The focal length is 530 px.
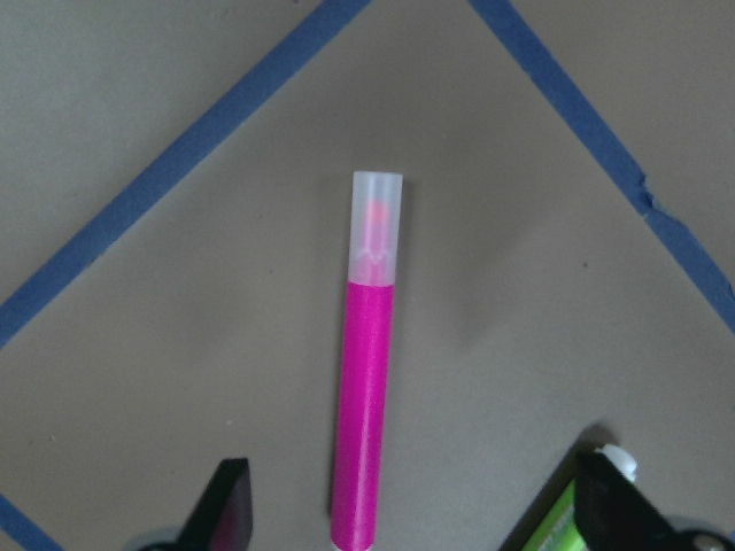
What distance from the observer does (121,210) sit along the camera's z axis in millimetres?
174

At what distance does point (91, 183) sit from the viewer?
0.173 meters

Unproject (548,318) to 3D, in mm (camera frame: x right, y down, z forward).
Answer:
(62, 15, 185)

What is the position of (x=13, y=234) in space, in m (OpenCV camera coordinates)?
(-0.117, -0.013, 0.174)

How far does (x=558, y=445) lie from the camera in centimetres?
19.2

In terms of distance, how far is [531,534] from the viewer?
197mm

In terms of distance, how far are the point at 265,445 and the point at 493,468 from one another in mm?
82

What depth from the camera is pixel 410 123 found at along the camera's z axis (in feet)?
0.569

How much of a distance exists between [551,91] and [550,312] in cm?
7.4

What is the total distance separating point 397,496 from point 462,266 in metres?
0.087

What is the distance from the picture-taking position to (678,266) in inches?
7.23

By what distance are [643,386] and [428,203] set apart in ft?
0.332

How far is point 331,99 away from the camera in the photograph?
0.562 feet

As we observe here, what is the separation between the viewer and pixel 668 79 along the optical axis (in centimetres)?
17.4

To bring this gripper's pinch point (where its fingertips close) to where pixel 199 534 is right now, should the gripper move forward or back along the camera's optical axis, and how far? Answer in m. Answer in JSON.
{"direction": "back", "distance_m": 0.050}

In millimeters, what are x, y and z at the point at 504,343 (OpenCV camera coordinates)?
(47, 24, 186)

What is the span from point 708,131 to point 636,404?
0.097 m

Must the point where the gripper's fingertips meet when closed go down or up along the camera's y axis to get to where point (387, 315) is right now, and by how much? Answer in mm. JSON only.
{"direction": "up", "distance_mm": 45}

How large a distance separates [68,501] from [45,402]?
3.7 cm

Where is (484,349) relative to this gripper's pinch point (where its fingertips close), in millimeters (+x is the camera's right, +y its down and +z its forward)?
(28, -32, 26)

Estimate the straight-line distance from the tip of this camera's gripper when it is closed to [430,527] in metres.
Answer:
0.051

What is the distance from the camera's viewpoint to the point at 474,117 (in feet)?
0.570
